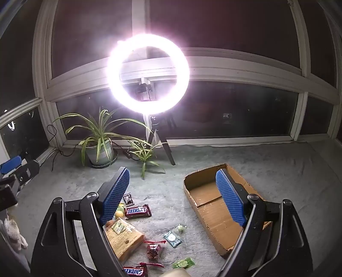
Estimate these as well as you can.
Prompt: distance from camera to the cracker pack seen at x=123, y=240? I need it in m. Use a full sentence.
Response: From the viewpoint of this photo, the cracker pack seen at x=123, y=240 is 0.221 metres away.

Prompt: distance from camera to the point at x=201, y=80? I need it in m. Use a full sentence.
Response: From the viewpoint of this photo, the point at x=201, y=80 is 0.501 metres away.

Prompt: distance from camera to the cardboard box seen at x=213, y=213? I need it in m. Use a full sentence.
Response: From the viewpoint of this photo, the cardboard box seen at x=213, y=213 is 0.311 metres away.

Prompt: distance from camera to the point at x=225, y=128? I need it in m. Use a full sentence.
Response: From the viewpoint of this photo, the point at x=225, y=128 is 0.627 metres away.

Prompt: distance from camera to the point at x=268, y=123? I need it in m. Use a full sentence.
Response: From the viewpoint of this photo, the point at x=268, y=123 is 0.592 metres away.

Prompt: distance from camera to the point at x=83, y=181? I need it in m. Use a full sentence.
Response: From the viewpoint of this photo, the point at x=83, y=181 is 0.437 metres away.

